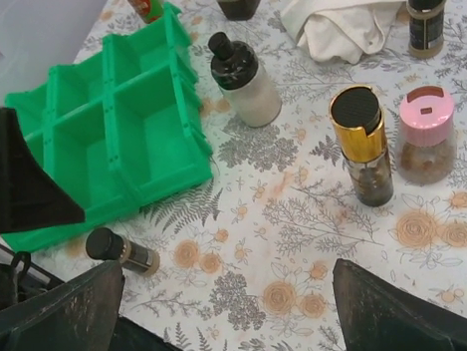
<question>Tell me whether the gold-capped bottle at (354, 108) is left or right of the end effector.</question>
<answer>right</answer>
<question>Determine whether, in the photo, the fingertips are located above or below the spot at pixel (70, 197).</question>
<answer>below</answer>
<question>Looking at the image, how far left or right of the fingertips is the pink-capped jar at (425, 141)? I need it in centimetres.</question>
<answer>right by 18.6 cm</answer>
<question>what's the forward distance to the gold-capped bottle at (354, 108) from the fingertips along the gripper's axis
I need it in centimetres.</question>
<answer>19.2 cm</answer>
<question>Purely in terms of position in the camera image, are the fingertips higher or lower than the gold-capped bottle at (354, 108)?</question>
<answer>lower</answer>
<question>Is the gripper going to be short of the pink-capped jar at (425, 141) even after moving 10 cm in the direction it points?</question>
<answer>yes</answer>
